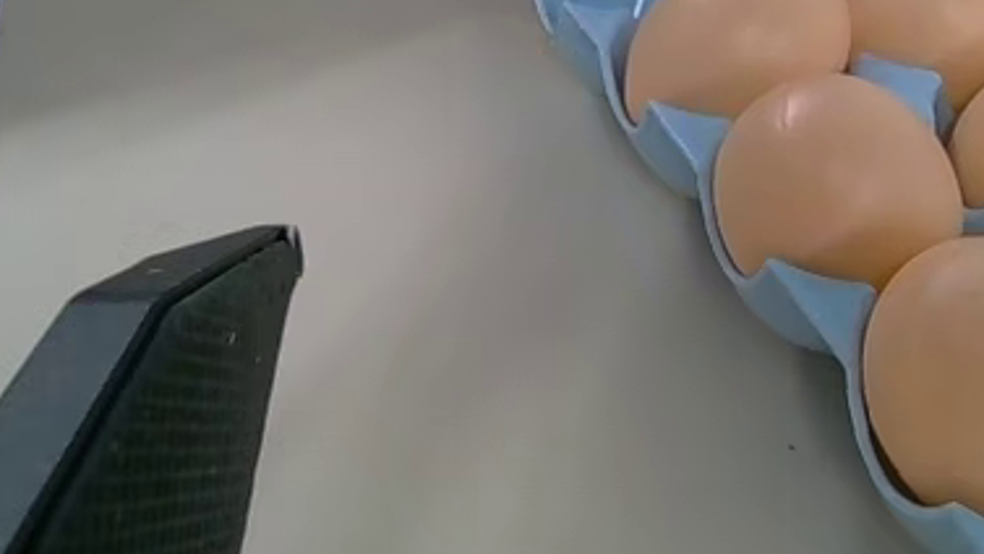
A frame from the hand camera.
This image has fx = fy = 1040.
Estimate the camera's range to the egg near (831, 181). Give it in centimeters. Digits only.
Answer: 17.0
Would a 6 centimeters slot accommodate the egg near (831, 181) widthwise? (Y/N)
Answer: Y.
